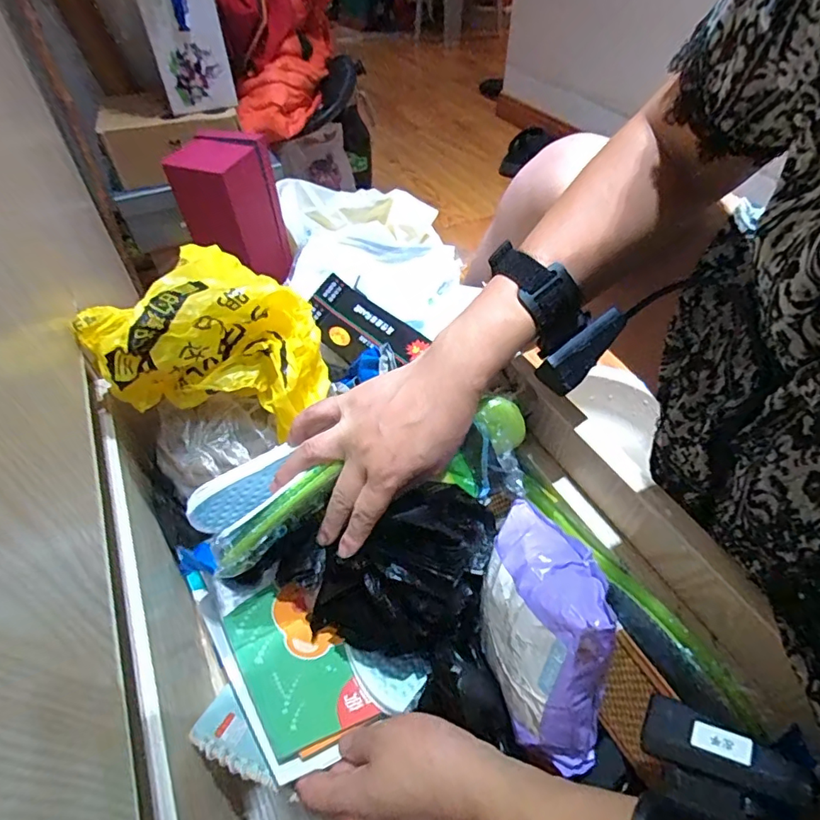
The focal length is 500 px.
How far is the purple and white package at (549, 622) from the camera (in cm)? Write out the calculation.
Opposite edges: (516, 500), (573, 777)
True size: about 19.8 cm
Size in the image = sqrt((573 - 516)^2 + (777 - 500)^2) = 283 px
Distance = focal length * true size / size in the image = 500 * 19.8 / 283 = 35.0 cm
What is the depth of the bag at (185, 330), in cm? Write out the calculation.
Opposite edges: (73, 332), (321, 333)
True size: about 20.3 cm
Size in the image = sqrt((321 - 73)^2 + (333 - 332)^2) = 248 px
Distance = focal length * true size / size in the image = 500 * 20.3 / 248 = 40.9 cm
